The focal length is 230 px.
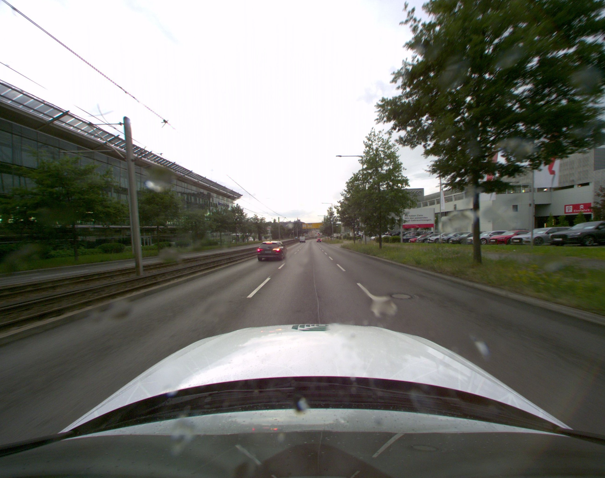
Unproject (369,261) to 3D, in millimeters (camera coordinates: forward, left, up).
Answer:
(14785, -4403, -1458)

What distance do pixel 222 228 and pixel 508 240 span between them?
51.7 meters

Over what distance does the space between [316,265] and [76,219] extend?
22.7 meters

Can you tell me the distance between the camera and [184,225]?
42.6 meters

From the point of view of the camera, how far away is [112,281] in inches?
376

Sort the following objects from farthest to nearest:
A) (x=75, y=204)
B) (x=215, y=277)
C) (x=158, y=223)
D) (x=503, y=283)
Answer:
(x=158, y=223)
(x=75, y=204)
(x=215, y=277)
(x=503, y=283)

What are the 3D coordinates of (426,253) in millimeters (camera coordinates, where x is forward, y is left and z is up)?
(14747, -8162, -933)

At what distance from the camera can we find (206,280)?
28.0ft

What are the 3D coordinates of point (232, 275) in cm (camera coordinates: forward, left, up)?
(988, 301, -155)

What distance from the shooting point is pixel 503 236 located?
20.8 m

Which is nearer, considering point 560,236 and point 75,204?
point 560,236

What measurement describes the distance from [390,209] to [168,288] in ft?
57.7

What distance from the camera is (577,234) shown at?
49.0ft

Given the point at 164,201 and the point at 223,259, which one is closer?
the point at 223,259

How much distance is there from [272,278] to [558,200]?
77.2 meters

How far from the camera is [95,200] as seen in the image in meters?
21.3

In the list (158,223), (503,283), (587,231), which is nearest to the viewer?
(503,283)

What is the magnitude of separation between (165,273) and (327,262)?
903cm

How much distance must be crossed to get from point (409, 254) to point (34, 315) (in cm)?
1528

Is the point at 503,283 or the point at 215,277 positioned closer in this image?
the point at 503,283

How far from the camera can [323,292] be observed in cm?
652

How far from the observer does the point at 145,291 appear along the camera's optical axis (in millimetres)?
6523

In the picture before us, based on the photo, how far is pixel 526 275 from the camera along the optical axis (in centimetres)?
603
